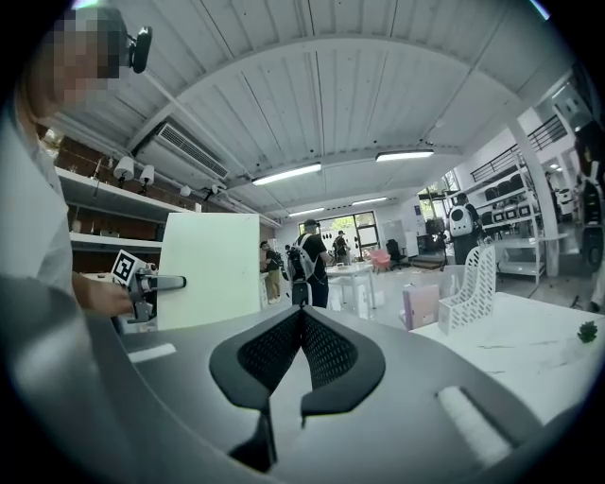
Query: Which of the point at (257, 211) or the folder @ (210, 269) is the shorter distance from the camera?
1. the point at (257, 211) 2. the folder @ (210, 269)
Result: 2
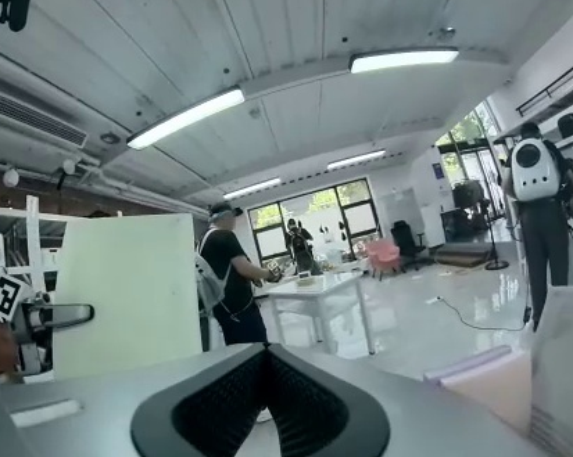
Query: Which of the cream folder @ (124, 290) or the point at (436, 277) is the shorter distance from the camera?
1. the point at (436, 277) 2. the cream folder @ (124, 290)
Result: 2
